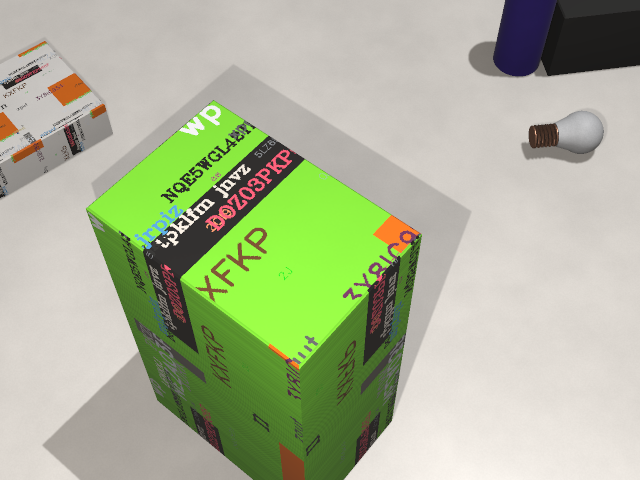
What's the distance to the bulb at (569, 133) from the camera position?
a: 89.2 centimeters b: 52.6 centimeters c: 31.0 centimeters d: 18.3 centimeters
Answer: b: 52.6 centimeters
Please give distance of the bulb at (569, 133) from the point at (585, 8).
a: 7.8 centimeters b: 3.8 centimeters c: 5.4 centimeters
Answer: a: 7.8 centimeters
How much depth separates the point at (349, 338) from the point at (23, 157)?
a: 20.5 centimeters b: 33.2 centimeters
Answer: a: 20.5 centimeters
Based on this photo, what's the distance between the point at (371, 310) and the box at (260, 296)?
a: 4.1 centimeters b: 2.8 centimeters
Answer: a: 4.1 centimeters
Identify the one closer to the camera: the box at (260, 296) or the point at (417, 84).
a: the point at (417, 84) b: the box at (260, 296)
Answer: b: the box at (260, 296)
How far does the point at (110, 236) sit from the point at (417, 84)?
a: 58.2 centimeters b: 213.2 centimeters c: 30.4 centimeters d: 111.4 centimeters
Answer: c: 30.4 centimeters
